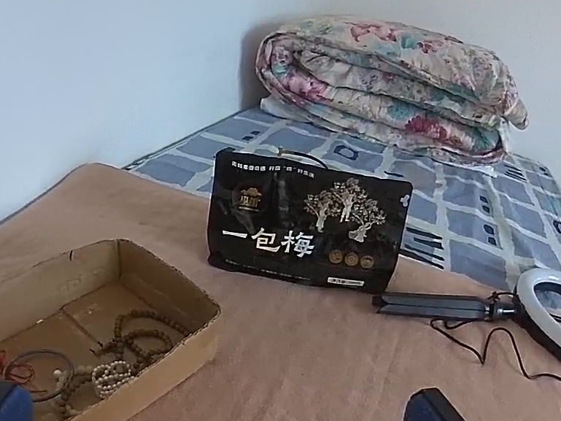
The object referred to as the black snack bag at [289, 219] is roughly two hundred thirty-seven millimetres long.
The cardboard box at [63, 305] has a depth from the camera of four hundred seventy-three millimetres.
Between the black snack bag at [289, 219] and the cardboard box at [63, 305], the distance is two hundred eighty-two millimetres.
